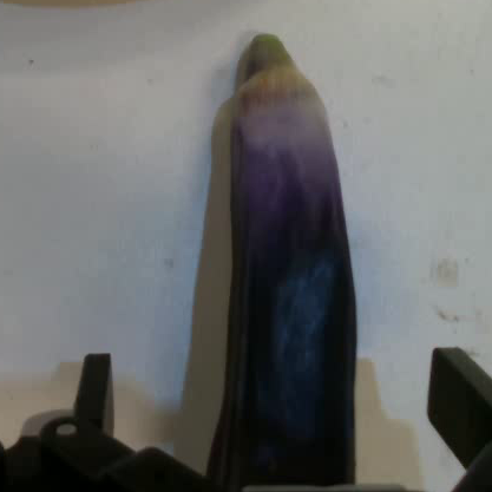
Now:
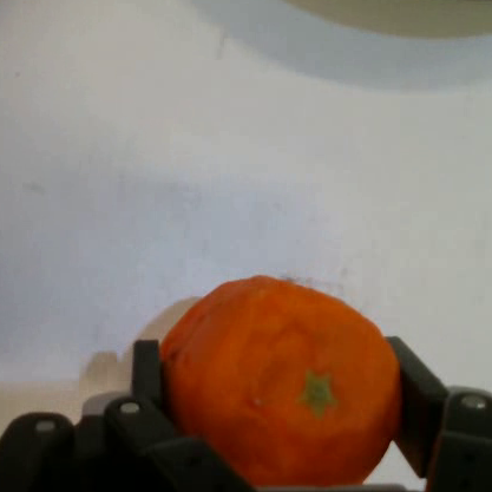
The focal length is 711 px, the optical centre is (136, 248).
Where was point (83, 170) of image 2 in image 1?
[437, 66]
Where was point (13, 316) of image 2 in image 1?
[367, 214]
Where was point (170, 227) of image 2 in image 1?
out of view
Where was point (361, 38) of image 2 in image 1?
out of view
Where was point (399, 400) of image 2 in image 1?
out of view
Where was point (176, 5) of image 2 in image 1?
out of view
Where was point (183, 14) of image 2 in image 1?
out of view
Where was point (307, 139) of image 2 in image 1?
out of view
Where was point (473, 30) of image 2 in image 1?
out of view
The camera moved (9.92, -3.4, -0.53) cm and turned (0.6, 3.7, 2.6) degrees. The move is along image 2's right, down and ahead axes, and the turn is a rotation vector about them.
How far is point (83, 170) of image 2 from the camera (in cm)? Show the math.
Same point in image 1: (437, 66)
Lens distortion: small
With the camera's turn undone = (437, 66) rotated by (-0.6, -3.7, -2.6) degrees = (375, 66)
Shift in x = 375 - 83 = 292 px
Pixels from centre = 375 - 136 = 239 px
Depth = (focal length × move right - pixels from centre × move ahead) / shift = (711 × 9.92 - 239 × (-0.53)) / 292 = (7053.12 - (-126.67)) / 292 = 7179.79 / 292 = 24.6 cm
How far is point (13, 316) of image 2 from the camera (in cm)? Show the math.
Same point in image 1: (367, 214)
Lens distortion: small
With the camera's turn undone = (367, 214) rotated by (-0.6, -3.7, -2.6) degrees = (316, 213)
Shift in x = 316 - 13 = 303 px
Pixels from centre = 316 - 136 = 180 px
Depth = (focal length × move right - pixels from centre × move ahead) / shift = (711 × 9.92 - 180 × (-0.53)) / 303 = (7053.12 - (-95.4)) / 303 = 7148.52 / 303 = 23.6 cm
